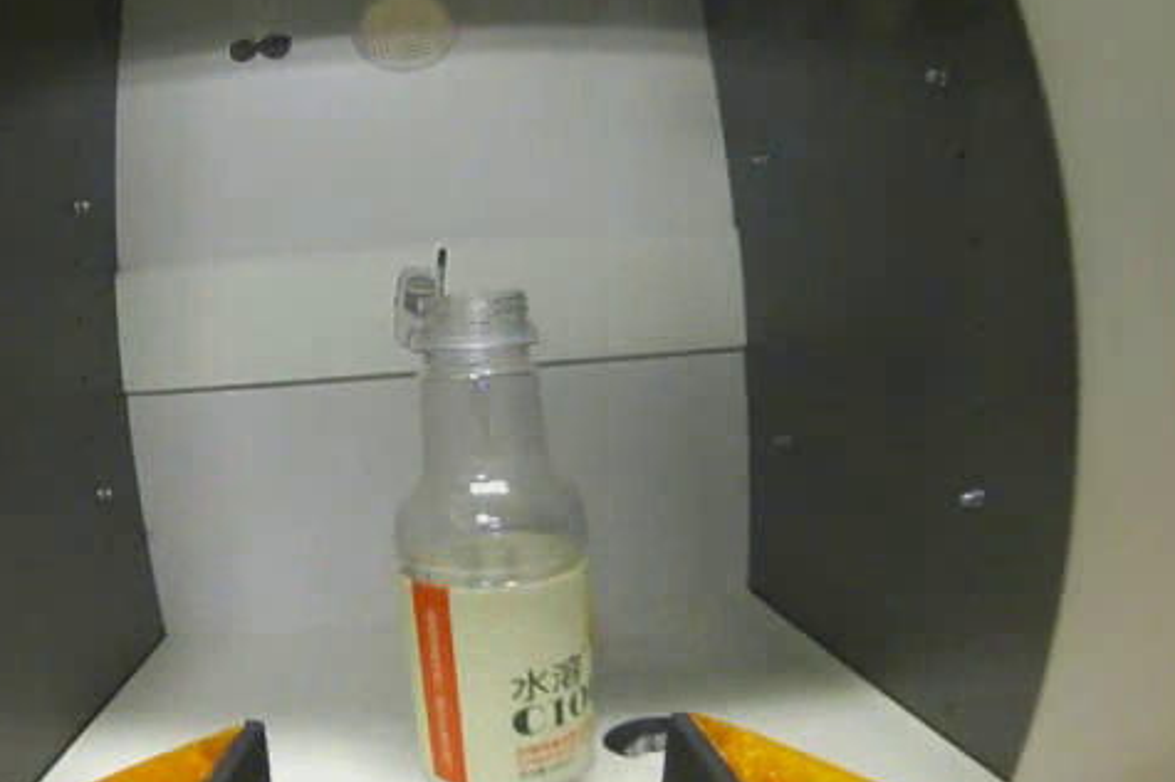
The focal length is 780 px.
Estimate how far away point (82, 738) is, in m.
0.287
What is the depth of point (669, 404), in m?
0.426
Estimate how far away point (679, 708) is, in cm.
31.0
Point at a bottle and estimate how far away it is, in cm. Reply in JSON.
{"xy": [495, 528], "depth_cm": 23.7}
